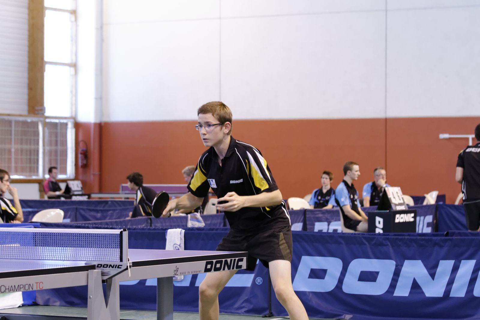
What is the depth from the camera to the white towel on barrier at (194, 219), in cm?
1623.1
